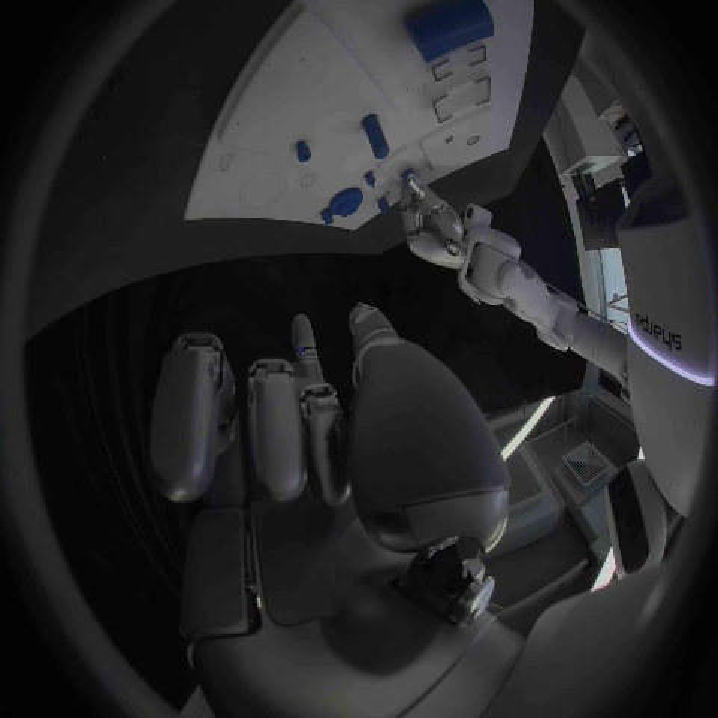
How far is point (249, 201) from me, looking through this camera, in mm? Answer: I'd say 211 mm.
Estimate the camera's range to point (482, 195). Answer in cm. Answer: About 47.9 cm from the camera.
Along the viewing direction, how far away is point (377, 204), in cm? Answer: 37.9 cm from the camera.
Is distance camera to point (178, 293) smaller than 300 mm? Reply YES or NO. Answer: NO
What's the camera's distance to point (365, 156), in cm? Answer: 22.3 cm or so.
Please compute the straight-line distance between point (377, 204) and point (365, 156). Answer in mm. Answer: My estimate is 165 mm.
